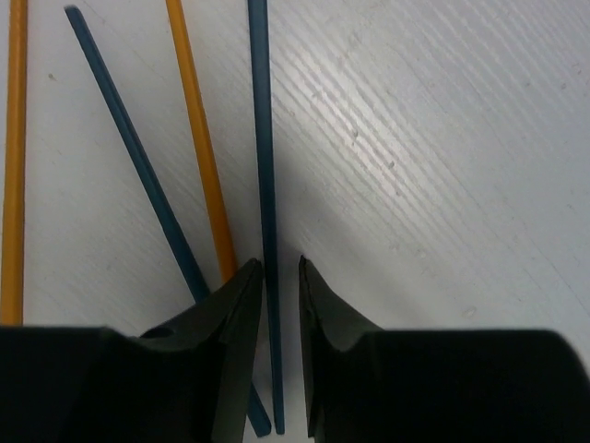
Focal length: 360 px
1. How far is pixel (139, 272) from me, looking through this camera? I need it in metres.
0.150
2. How far off is pixel (262, 207) from whoever took this picture? I need it in metres.
0.145
3. If you measured straight from pixel (467, 277) to pixel (522, 188) with a ruler, what would you get? I need it in metres.
0.042
